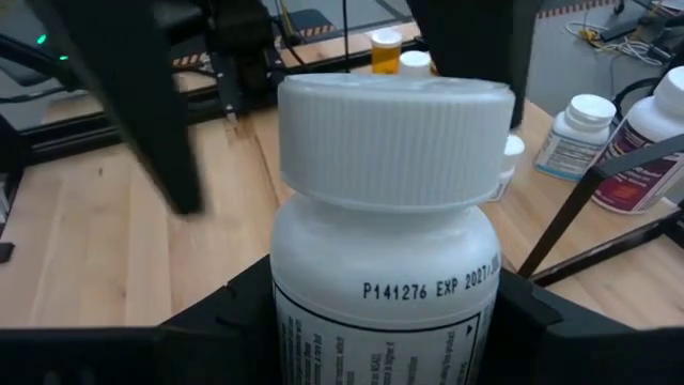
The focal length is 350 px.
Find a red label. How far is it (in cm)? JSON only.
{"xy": [633, 190], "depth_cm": 32.0}
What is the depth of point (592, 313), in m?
0.063
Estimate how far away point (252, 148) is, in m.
0.510
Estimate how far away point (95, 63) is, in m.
0.042
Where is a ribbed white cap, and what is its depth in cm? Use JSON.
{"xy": [392, 139], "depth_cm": 5.4}
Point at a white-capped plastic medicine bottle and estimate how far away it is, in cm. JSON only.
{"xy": [386, 255], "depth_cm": 6.0}
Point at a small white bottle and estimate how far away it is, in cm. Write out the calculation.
Location: (578, 137)
Opposite edges: (559, 176), (596, 97)
Span in the image = √((596 - 559)² + (176 - 97)²) = 87 px
Actual span ≈ 8.6 cm
Depth = focal length · actual span / span in the image = 350 · 8.6 / 87 = 34.6 cm
